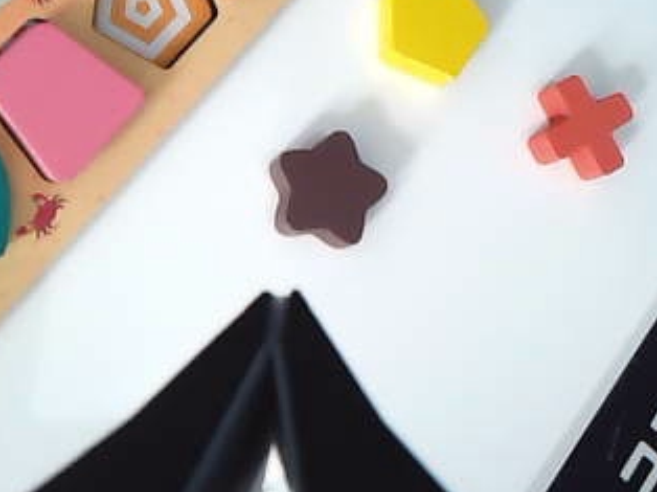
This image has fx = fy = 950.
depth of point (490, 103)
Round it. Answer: 30 centimeters
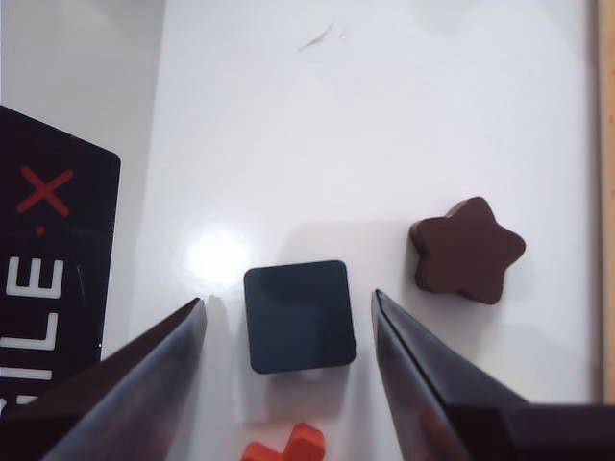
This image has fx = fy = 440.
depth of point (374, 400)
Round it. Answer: 14 centimeters
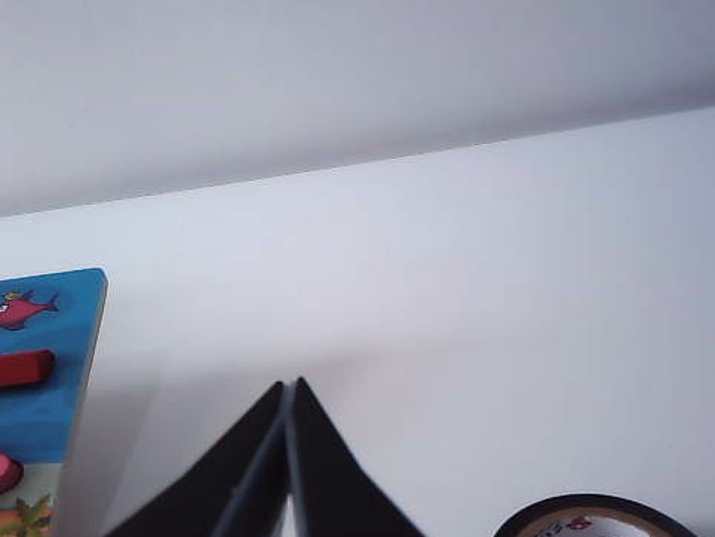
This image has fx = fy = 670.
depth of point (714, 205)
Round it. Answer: 42 centimeters
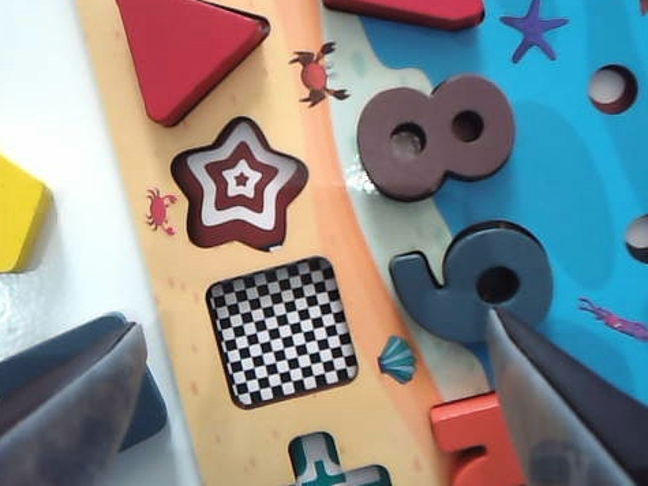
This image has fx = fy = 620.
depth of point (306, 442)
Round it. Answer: 16 centimeters
